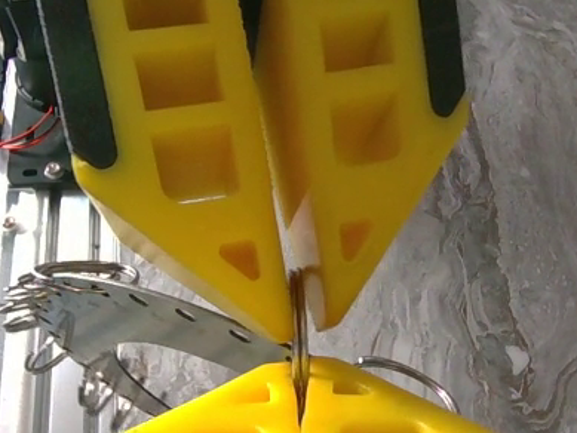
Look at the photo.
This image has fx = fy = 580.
Point (552, 192) sits deeper in the scene than point (562, 417), by 98 millimetres.
Depth comparison of point (444, 257) and point (263, 395): the farther is point (444, 257).
Of point (573, 251) and point (260, 159), the more remote from the camera is point (573, 251).
Going straight from point (444, 257) to point (472, 338) covers 68 millimetres.
The distance between the camera and point (472, 338) comes out to 447 millimetres.
